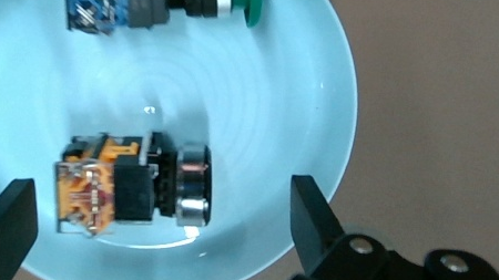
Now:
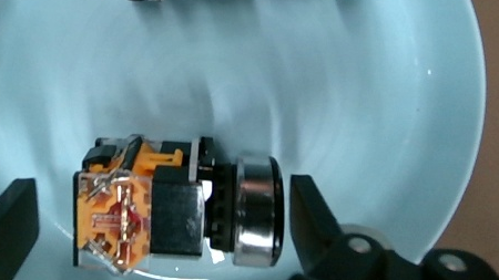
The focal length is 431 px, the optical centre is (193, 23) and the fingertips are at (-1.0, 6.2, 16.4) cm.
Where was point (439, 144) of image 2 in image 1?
[331, 134]
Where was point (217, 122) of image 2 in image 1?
[166, 120]
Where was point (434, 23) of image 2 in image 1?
[322, 45]
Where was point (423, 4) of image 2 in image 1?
[315, 30]
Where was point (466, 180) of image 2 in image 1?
[347, 160]
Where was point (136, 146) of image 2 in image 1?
[103, 141]
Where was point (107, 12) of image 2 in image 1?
[74, 40]
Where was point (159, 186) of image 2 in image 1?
[119, 169]
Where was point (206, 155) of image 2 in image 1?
[153, 145]
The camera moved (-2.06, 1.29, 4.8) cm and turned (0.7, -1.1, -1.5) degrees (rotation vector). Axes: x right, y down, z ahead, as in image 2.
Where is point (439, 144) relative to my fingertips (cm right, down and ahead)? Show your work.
Same point in image 1: (331, 134)
Lens distortion: small
With the camera's turn undone = (331, 134) rotated by (-0.7, 1.1, 1.5) degrees = (338, 144)
Shift in x = 338 - 439 = -101 px
Pixels from centre = 338 - 193 = 145 px
Depth = (focal length * move right - pixels from centre * move ahead) / shift = (431 * (-2.06) - 145 * 4.8) / (-101) = (-887.86 - 696) / (-101) = -1583.86 / (-101) = 15.7 cm
Right of the camera = (x - centre x) * depth / focal length = (439 - 193) * 15.7 / 431 = 9.0 cm
Down from the camera = (y - centre y) * depth / focal length = (144 - 23) * 15.7 / 431 = 4.4 cm
Offset = (right, down, depth) - fingertips = (9.0, 4.4, 15.7) - (-1.0, 6.2, 16.4) = (10.0, -1.8, -0.7) cm
Between the fingers? no
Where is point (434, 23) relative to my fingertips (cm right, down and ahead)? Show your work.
Same point in image 1: (322, 45)
Lens distortion: small
With the camera's turn undone = (322, 45) rotated by (-0.7, 1.1, 1.5) degrees = (330, 54)
Shift in x = 330 - 434 = -104 px
Pixels from centre = 330 - 193 = 137 px
Depth = (focal length * move right - pixels from centre * move ahead) / shift = (431 * (-2.06) - 137 * 4.8) / (-104) = (-887.86 - 657.6) / (-104) = -1545.46 / (-104) = 14.9 cm
Right of the camera = (x - centre x) * depth / focal length = (434 - 193) * 14.9 / 431 = 8.3 cm
Down from the camera = (y - centre y) * depth / focal length = (23 - 23) * 14.9 / 431 = 0.0 cm
Offset = (right, down, depth) - fingertips = (8.3, 0.0, 14.9) - (-1.0, 6.2, 16.4) = (9.3, -6.2, -1.5) cm
Between the fingers? no
